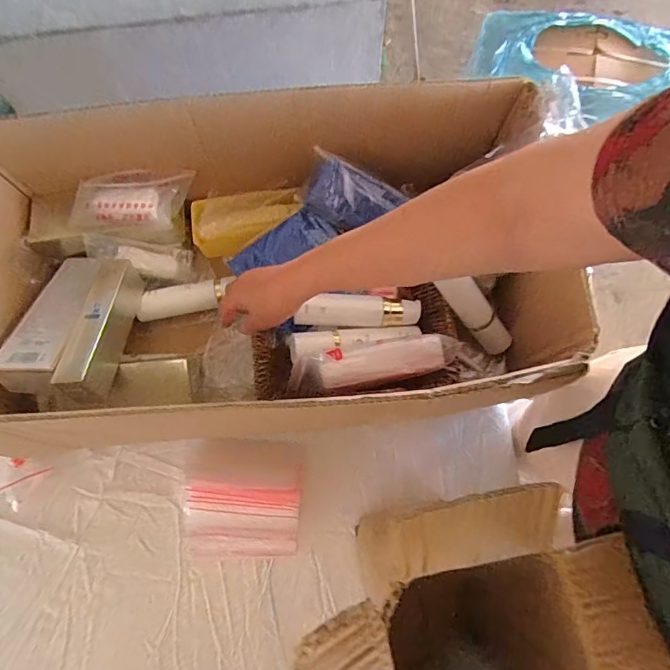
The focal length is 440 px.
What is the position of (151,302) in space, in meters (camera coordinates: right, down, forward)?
(-0.260, -0.046, 0.625)

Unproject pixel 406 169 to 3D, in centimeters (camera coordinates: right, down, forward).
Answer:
(10.1, -23.3, 62.3)

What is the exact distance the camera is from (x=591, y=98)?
77.6 centimetres

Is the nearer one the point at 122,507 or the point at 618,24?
the point at 122,507

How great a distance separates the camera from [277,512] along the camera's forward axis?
565 mm

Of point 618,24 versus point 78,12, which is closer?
point 78,12

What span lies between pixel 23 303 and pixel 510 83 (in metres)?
0.659

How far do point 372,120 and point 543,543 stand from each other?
19.26 inches

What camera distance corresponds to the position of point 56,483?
1.952 feet

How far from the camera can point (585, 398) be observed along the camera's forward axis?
456mm

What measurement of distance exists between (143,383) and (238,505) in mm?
196

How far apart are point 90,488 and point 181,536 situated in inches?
5.60

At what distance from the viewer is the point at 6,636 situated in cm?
56.0

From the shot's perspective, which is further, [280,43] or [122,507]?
[280,43]

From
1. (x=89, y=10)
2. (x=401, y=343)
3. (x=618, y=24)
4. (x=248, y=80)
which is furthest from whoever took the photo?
(x=618, y=24)

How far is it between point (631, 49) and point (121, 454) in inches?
43.58

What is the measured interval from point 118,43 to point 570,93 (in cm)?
59.6

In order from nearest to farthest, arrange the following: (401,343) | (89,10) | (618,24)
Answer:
(401,343), (89,10), (618,24)

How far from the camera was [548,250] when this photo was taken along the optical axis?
0.302 metres

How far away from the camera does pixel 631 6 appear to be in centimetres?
165.5

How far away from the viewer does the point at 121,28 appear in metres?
0.603

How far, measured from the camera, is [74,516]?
59.0cm

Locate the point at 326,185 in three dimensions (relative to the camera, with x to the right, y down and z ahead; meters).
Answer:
(-0.011, -0.196, 0.580)
